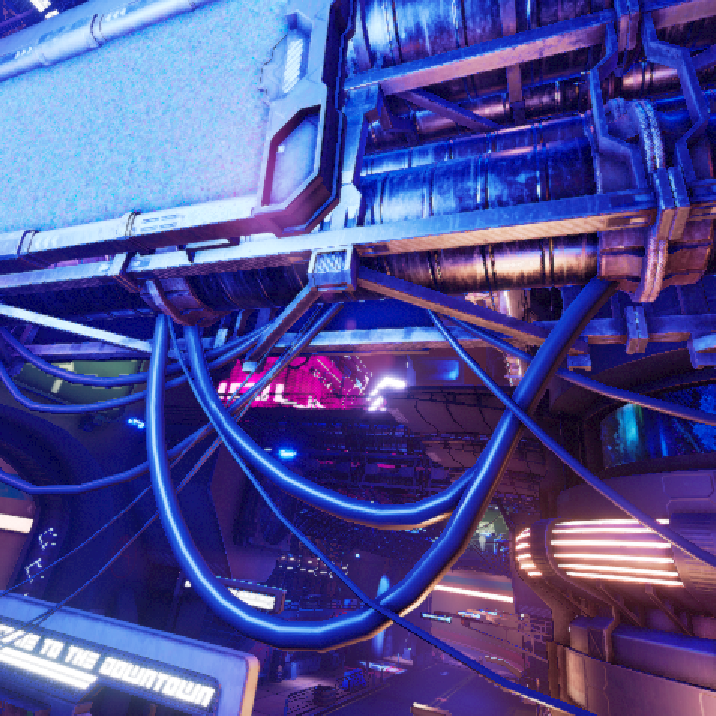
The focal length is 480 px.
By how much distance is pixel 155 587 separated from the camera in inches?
978

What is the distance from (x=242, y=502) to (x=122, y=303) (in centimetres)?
1964

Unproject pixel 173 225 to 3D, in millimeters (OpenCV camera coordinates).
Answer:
(-1524, -1096, 3806)

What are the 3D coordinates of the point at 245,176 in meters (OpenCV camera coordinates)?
(-0.95, -1.53, 3.85)

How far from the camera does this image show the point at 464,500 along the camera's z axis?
12.8ft

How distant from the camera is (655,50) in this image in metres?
3.89

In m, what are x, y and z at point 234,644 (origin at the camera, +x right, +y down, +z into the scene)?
(-9.17, 20.86, 37.39)

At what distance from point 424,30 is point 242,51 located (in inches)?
78.5

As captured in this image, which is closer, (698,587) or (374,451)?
(698,587)

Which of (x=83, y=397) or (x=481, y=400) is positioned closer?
(x=481, y=400)

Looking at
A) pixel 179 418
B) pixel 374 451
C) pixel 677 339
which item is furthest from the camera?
pixel 374 451

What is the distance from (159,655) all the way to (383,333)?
4.80 m

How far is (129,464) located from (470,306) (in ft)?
77.4

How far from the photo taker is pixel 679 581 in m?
6.12

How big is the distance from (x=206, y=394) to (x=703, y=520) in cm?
591

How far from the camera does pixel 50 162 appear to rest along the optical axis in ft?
16.3

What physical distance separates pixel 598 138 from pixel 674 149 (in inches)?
22.4

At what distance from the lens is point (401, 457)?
1442 inches

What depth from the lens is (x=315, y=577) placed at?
61.6m

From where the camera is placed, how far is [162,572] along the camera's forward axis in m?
24.9

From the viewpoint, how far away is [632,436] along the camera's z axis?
8259 millimetres

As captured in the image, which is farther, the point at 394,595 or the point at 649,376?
the point at 649,376

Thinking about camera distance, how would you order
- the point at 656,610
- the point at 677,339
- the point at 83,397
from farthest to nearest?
the point at 83,397, the point at 656,610, the point at 677,339
